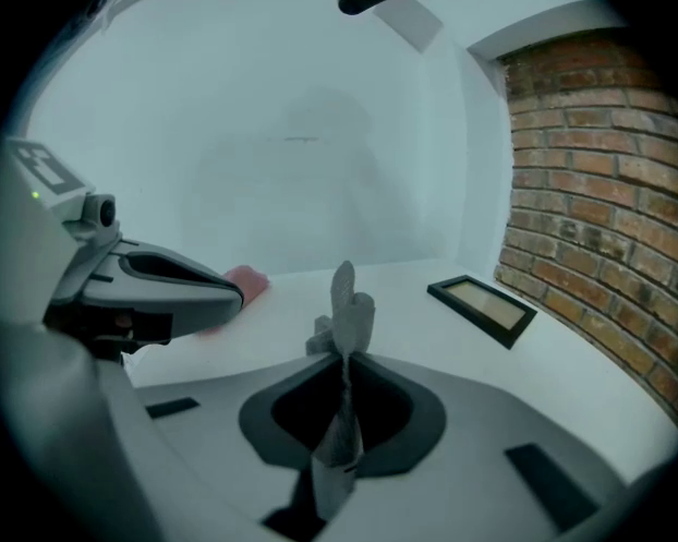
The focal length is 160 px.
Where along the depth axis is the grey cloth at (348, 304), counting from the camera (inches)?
4.8 in
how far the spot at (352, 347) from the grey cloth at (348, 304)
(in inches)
1.2 in
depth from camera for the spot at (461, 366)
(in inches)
4.9 in
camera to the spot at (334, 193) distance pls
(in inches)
15.6 in
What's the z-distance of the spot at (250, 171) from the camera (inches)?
13.3 in
